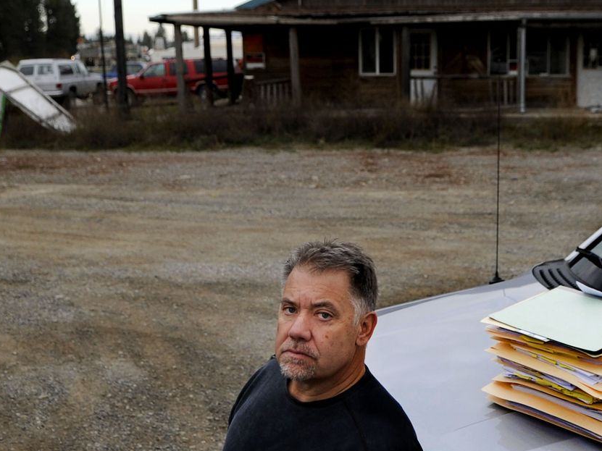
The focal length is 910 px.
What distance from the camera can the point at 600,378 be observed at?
248cm

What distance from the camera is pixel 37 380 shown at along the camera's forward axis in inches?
234

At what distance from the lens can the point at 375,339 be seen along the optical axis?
3394 millimetres

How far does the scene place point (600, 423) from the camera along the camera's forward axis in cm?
246

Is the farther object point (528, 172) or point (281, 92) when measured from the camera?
point (281, 92)

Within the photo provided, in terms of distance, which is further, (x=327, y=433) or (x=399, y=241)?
(x=399, y=241)

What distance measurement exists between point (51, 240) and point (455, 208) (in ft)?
17.3

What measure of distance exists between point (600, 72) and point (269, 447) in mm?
26530

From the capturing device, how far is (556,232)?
34.5 feet

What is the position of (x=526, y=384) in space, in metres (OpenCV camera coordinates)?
(0.65, 0.46, 2.65)

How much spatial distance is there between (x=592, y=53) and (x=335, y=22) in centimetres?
778

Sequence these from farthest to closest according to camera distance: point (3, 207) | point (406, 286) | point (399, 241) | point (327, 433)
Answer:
1. point (3, 207)
2. point (399, 241)
3. point (406, 286)
4. point (327, 433)

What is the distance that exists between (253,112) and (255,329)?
49.0 ft

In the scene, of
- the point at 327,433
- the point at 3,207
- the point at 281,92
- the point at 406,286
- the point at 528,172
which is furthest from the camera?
the point at 281,92

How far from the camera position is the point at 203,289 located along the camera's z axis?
8.14 m

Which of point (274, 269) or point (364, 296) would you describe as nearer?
point (364, 296)

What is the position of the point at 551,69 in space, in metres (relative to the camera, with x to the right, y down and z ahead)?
(7.47, -4.64, 27.05)

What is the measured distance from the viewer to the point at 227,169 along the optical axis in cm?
1647

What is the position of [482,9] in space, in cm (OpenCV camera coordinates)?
(526, -627, 2634)

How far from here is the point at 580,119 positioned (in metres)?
20.9

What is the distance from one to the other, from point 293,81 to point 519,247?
53.4 ft

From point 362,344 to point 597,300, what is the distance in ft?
3.16

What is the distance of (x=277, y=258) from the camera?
9.35 meters
